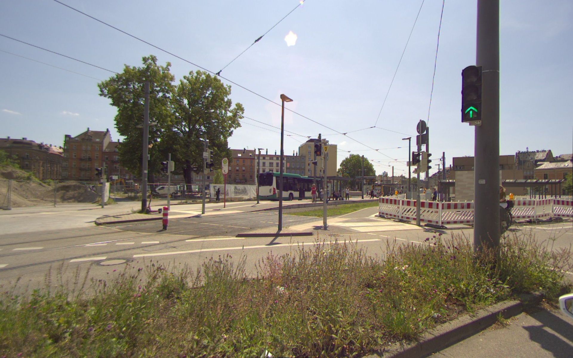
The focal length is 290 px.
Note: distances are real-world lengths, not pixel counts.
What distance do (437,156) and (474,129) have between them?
43.8 metres

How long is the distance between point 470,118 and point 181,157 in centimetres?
4896

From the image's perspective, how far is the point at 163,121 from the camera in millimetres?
42498

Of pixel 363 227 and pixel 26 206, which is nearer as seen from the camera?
pixel 363 227

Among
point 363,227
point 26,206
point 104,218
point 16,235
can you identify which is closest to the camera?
point 16,235

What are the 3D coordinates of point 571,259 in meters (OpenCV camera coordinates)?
(5.95, 1.59, 6.17)

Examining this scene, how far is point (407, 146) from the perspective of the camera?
1886 centimetres

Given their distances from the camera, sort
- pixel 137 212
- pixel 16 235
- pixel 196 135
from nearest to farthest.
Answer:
pixel 16 235
pixel 137 212
pixel 196 135

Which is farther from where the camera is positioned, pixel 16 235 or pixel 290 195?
pixel 290 195

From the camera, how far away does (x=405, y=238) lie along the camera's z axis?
8720mm

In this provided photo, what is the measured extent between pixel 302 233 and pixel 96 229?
7006 mm

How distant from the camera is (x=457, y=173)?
68.3ft

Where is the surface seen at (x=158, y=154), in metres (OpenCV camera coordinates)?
(-19.07, -3.76, 42.90)

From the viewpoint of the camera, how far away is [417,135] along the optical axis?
521 inches

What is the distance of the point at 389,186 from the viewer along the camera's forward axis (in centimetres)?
6586

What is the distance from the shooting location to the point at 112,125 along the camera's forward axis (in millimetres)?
44951

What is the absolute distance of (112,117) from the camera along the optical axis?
4553 centimetres

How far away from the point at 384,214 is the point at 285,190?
60.6 ft

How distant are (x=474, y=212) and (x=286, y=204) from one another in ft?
64.7

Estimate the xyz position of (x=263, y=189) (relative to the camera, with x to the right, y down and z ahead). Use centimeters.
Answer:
(-275, 84, 3179)

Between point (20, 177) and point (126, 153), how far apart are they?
12.2m

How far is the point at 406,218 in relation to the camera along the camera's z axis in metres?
14.2

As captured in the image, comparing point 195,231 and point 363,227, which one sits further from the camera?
point 363,227
